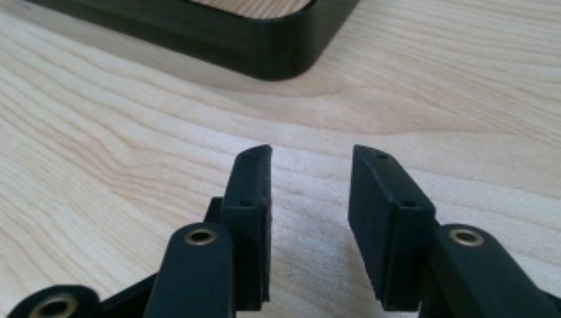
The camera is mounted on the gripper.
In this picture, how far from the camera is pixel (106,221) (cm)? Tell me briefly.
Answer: About 12.9 cm from the camera.
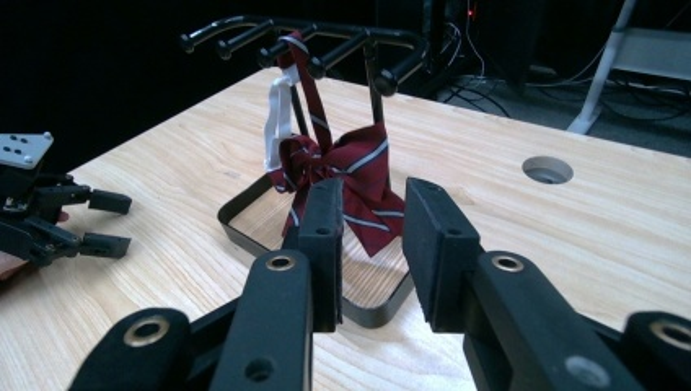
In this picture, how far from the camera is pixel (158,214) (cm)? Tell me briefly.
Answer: About 41.4 cm from the camera.
